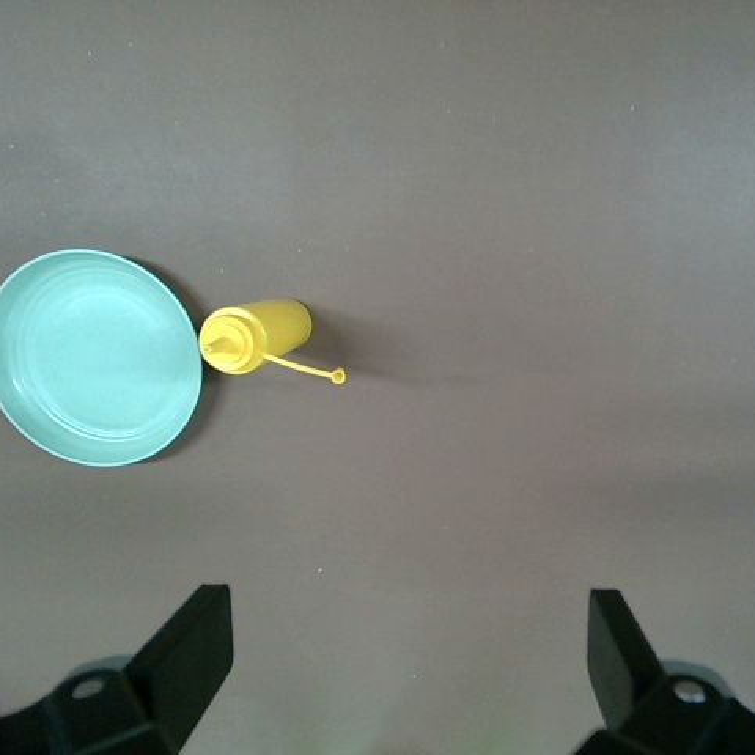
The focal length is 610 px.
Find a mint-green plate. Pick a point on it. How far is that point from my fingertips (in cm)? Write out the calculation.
Where the fingertips would meet: pixel (415, 601), depth ≈ 16.4 cm
Mint-green plate: pixel (93, 370), depth ≈ 56.7 cm
Forward = object depth - fingertip depth = 56.7 - 16.4 = 40.3 cm
Right of the fingertips ≈ -32.9 cm
Down from the fingertips ≈ -6.9 cm
Total distance = √(forward² + right² + down²) = √(40.3² + (-32.9)² + (-6.9)²) = 52.5 cm
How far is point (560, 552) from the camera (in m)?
0.60
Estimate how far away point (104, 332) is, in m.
0.56
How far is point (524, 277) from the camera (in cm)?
55.0
